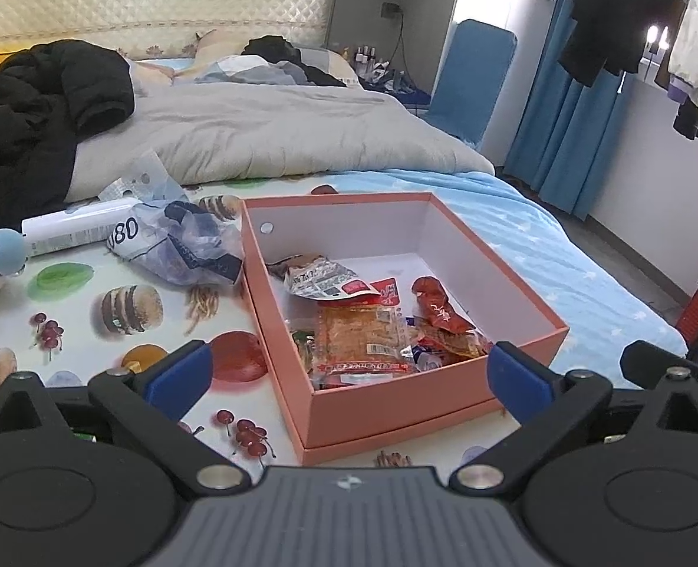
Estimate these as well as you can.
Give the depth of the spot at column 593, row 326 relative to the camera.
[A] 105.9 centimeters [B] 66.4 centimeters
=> B
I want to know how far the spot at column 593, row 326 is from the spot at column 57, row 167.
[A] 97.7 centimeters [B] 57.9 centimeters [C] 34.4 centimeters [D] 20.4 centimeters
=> A
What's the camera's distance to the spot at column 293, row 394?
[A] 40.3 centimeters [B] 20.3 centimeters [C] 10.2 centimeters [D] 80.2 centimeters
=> A
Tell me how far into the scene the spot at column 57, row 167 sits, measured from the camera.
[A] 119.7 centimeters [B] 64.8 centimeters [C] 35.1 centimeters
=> B
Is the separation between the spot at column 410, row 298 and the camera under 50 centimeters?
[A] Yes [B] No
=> B
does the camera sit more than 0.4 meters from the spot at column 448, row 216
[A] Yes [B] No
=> A
